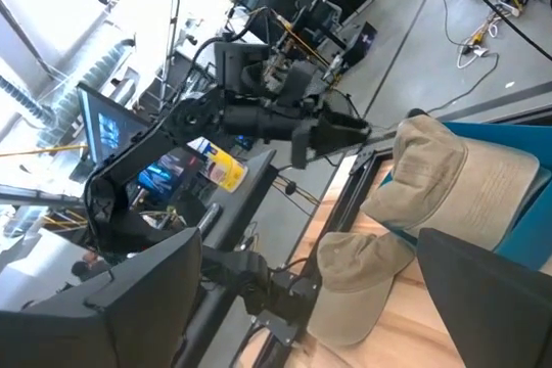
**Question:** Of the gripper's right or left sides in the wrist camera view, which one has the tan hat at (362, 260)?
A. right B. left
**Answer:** A.

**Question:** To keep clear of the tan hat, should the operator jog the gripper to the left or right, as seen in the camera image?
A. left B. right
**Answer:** A.

